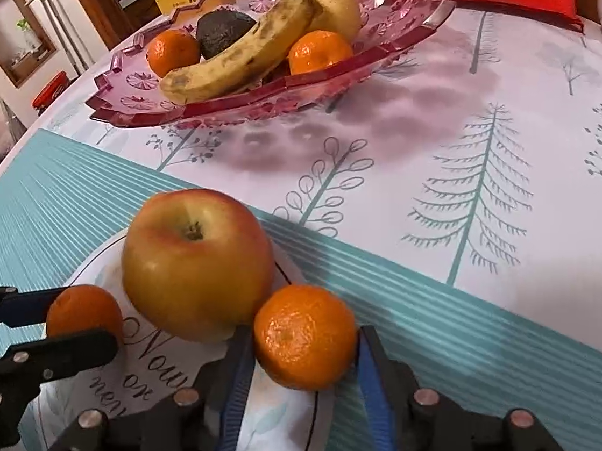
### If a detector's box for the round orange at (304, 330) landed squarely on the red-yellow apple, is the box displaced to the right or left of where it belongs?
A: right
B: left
B

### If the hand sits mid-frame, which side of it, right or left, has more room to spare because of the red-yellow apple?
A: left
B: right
B

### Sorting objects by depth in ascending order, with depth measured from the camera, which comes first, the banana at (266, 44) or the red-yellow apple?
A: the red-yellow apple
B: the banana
A

